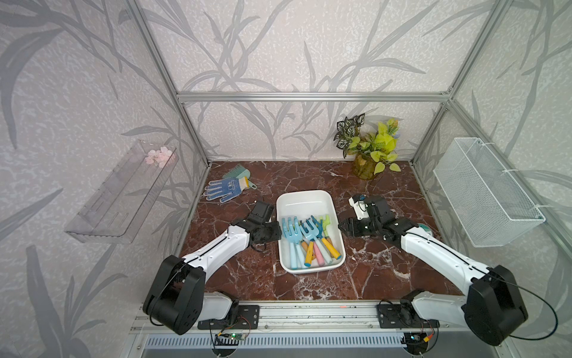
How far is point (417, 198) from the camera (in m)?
1.072
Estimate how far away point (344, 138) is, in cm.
102.2
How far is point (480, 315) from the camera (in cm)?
41.7
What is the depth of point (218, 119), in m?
1.066
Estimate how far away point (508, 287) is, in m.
0.419
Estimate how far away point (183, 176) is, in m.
1.058
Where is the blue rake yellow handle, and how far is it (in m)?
(310, 234), 0.909 m
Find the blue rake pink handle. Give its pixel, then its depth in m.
(320, 262), 0.855 m
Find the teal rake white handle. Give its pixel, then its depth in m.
(326, 254), 0.867 m
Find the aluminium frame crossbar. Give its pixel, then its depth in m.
(446, 98), 0.961 m
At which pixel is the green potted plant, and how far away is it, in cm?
(372, 153), 94.7 cm
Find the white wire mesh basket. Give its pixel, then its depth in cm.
(497, 214), 61.6 cm
